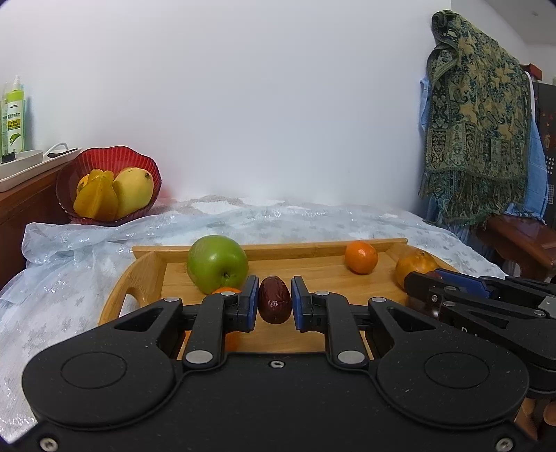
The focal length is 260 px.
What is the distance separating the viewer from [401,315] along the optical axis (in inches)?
3.29

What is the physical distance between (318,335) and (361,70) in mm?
620

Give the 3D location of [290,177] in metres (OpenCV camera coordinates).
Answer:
(0.035, -0.103, 0.638)

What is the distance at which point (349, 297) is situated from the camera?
0.855 ft

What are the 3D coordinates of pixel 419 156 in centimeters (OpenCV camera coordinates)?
(42.9, -18.7, 68.2)

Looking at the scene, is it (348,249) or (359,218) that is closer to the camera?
(348,249)

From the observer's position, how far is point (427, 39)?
1.760ft

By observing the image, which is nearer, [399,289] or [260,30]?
[399,289]

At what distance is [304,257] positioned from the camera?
0.325 metres

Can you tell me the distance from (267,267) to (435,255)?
11.83 inches

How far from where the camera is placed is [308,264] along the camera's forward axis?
0.313 m

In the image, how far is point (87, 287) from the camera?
22.7 cm

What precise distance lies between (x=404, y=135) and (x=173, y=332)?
74.7 centimetres

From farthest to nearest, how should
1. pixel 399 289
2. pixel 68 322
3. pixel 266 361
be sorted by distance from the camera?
pixel 399 289
pixel 68 322
pixel 266 361

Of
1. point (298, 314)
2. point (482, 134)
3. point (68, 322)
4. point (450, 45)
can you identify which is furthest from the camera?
point (482, 134)

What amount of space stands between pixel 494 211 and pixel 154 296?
2.888 feet

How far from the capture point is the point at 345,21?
0.496m

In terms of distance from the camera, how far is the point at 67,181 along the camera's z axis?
372mm

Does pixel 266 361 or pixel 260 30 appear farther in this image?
pixel 260 30

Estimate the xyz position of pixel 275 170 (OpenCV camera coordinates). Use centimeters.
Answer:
(-0.2, -11.9, 62.4)

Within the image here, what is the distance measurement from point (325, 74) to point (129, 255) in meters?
0.563

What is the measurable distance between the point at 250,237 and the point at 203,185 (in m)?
0.274

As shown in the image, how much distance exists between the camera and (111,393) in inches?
1.54
